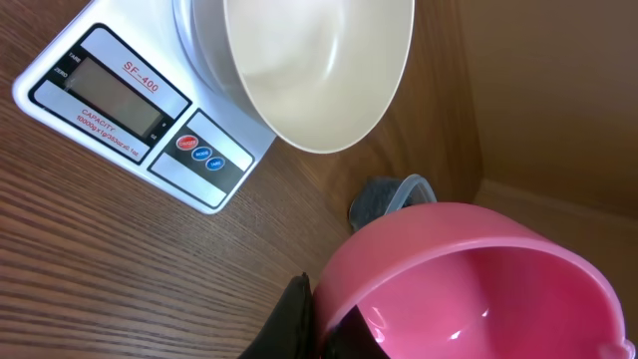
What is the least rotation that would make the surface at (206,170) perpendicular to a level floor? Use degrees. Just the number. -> 83
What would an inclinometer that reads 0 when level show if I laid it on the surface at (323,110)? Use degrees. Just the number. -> 69
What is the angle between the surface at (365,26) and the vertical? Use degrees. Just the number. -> 17
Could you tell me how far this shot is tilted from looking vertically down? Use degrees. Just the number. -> 51
